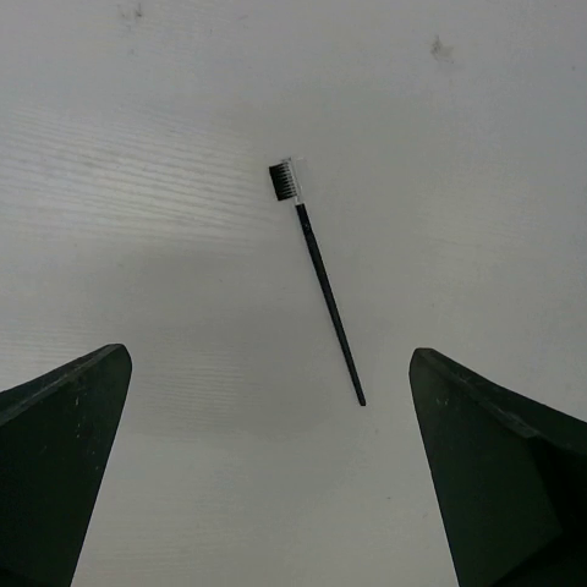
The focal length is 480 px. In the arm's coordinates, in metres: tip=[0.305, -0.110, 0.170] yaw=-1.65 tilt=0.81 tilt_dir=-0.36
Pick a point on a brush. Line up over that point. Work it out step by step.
Brush: pixel (283, 174)
Where the gripper would land: (211, 301)
Gap right in the picture ≈ 0.045 m
Gap up in the picture ≈ 0.079 m
Picture right, in the arm's axes = (cos(yaw), sin(yaw)) = (cos(-1.65), sin(-1.65)) = (-0.079, -0.997)
Picture up, in the arm's axes = (-sin(yaw), cos(yaw)) = (0.997, -0.079)
Move = gap right × picture right + gap up × picture up = 0.045 × (-0.079, -0.997) + 0.079 × (0.997, -0.079) = (0.075, -0.051) m
New position = tip + move = (0.305, -0.110) + (0.075, -0.051) = (0.380, -0.161) m
Distance to move = √(0.075² + (-0.051)²) = 0.091 m
Lined up before moving (within 0.02 m)? 0.091 ≥ 0.02, so no
